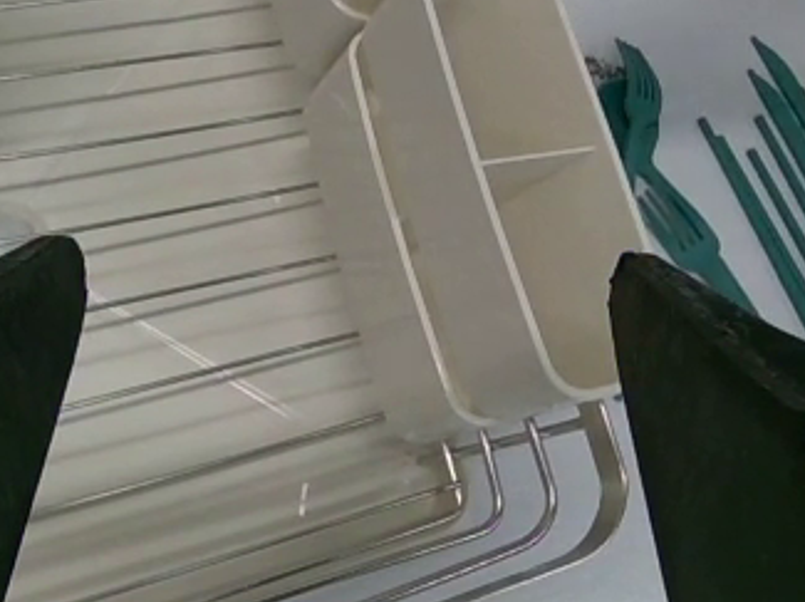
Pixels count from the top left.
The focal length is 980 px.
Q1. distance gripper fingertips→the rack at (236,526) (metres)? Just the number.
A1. 0.242

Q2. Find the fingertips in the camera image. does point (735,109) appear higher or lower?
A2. higher

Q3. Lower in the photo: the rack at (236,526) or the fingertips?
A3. the rack at (236,526)

